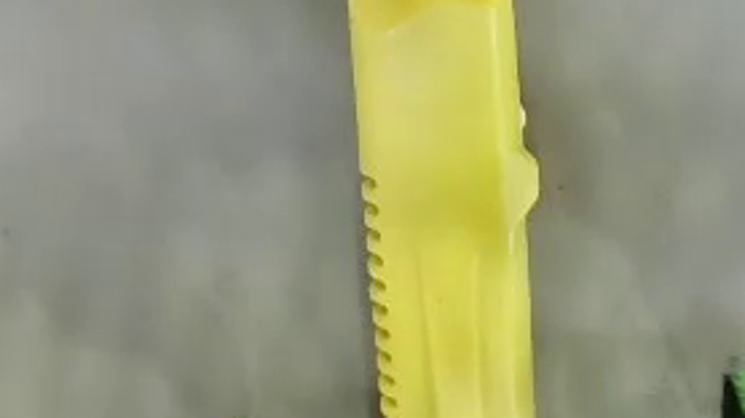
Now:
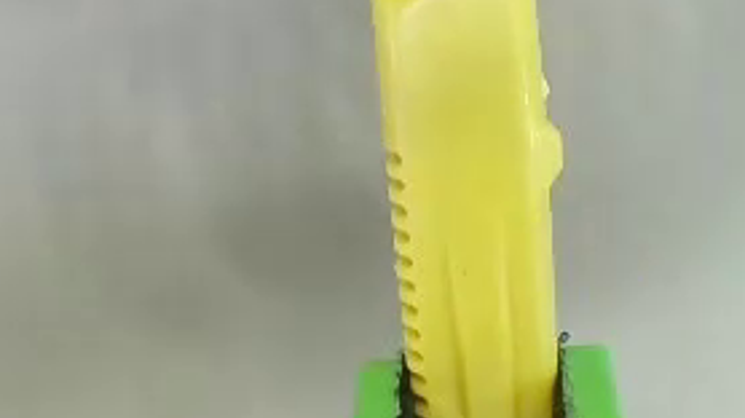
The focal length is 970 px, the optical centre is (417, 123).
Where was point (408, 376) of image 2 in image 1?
on the gripper
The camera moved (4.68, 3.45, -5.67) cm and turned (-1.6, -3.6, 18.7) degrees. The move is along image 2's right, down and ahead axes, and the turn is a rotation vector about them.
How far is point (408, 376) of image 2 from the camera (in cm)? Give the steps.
In image 1: it moves with the camera, so can't triangulate
Depth by eye ≈ 14.1 cm
